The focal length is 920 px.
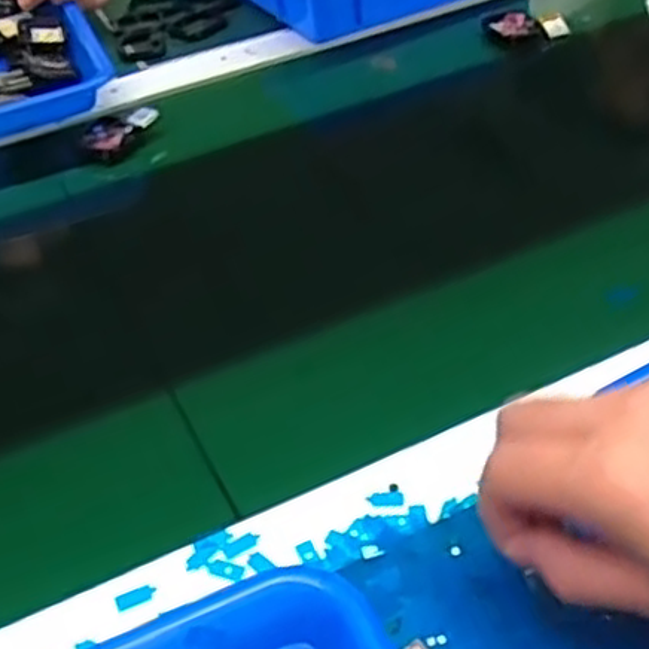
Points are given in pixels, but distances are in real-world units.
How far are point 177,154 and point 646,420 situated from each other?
1.488 feet

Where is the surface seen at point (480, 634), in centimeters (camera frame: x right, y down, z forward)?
(6.0, 11.9, 35.3)

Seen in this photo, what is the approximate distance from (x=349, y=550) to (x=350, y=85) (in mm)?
434

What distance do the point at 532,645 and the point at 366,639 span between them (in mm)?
65

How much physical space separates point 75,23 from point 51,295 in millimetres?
451

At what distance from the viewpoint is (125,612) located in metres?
0.372

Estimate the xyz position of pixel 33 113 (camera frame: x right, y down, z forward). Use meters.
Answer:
(-0.202, -0.146, 0.640)

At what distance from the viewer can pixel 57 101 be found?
2.103 ft

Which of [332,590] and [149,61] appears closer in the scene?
[332,590]

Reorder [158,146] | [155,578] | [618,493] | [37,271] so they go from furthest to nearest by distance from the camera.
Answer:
[37,271] > [158,146] > [155,578] > [618,493]

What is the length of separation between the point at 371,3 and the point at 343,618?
1.735 feet

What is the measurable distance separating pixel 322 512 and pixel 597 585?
130mm

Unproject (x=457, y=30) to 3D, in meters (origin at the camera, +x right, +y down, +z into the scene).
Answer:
(0.104, -0.229, 0.713)

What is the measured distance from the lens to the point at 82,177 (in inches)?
24.98

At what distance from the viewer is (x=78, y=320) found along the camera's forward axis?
1.105 m

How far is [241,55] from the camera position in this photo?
28.40 inches

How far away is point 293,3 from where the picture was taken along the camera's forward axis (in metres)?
0.716

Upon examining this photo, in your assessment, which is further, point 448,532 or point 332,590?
point 448,532

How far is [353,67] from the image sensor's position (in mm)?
717

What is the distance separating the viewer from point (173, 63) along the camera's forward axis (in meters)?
0.717

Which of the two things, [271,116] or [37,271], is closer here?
[271,116]

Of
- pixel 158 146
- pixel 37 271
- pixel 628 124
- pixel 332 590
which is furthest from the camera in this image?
pixel 628 124

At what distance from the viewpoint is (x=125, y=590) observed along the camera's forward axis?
37.7 cm
